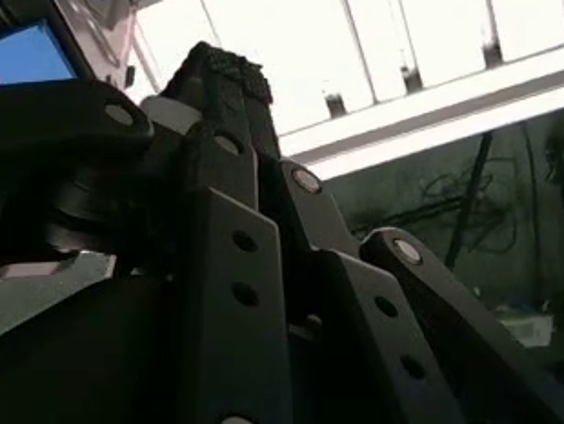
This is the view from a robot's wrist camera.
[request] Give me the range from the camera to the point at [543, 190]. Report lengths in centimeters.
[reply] roughly 150.0 cm
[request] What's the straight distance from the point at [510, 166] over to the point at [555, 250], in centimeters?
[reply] roughly 25.2 cm
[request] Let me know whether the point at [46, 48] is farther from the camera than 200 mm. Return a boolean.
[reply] false
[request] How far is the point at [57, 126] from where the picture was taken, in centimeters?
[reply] roughly 9.8 cm
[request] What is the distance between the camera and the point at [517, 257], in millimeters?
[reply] roughly 1605 mm
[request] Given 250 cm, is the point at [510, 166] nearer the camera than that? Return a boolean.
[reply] true
